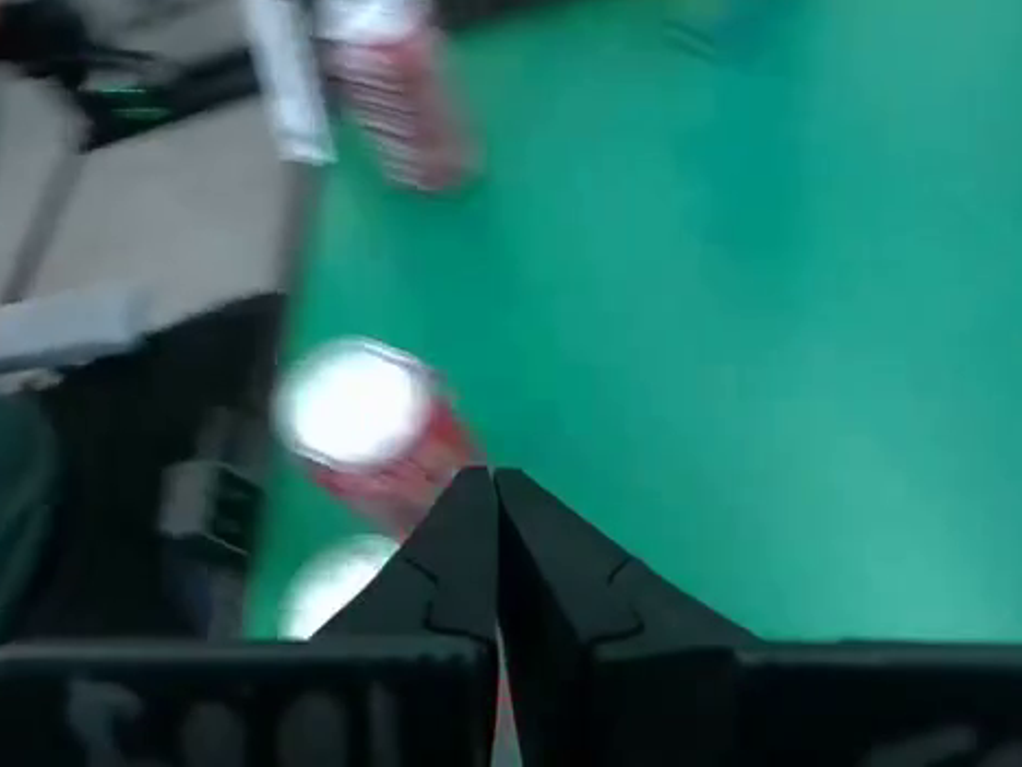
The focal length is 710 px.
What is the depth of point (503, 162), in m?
0.50
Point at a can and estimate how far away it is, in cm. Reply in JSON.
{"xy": [381, 33], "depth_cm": 41.1}
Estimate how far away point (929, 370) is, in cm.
31.8
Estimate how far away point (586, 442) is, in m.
0.36
